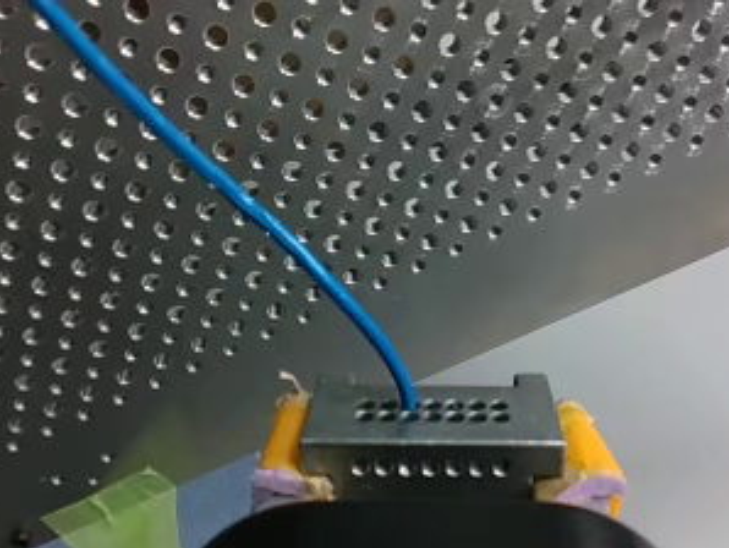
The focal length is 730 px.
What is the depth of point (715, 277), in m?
0.39
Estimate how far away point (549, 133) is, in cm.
32.5
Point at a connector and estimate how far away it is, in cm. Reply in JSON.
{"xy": [429, 424], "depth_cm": 11.6}
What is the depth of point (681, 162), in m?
0.35
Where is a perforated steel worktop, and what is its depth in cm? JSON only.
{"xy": [588, 121], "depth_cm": 32.5}
